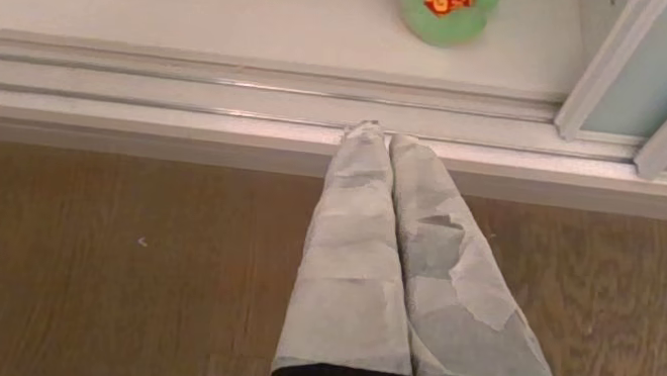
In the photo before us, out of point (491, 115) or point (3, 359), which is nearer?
point (3, 359)

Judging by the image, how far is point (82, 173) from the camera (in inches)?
30.36

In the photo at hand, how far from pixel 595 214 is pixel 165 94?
526mm

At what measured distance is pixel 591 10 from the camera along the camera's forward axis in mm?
773

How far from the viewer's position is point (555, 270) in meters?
0.750

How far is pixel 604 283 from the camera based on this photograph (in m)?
0.746

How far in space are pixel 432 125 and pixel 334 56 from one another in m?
0.142

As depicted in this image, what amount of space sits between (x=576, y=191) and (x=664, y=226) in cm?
12.0

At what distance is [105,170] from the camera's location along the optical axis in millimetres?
774

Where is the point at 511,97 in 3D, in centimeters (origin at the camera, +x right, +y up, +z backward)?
(20.8, 10.5, -76.6)

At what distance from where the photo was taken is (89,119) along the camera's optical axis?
0.740m

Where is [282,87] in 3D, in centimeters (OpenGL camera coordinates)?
(-6.0, 11.6, -75.6)

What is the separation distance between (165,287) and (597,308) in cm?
48.3

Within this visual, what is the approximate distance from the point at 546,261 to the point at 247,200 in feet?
1.160

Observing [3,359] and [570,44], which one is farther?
[570,44]

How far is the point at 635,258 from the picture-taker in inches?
29.98

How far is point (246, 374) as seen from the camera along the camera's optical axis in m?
0.683

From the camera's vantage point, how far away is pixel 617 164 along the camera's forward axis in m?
0.738

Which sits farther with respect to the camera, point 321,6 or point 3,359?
point 321,6

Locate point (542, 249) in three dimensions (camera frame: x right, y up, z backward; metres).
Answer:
(0.241, -0.071, -0.761)

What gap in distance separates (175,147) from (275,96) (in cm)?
13.3
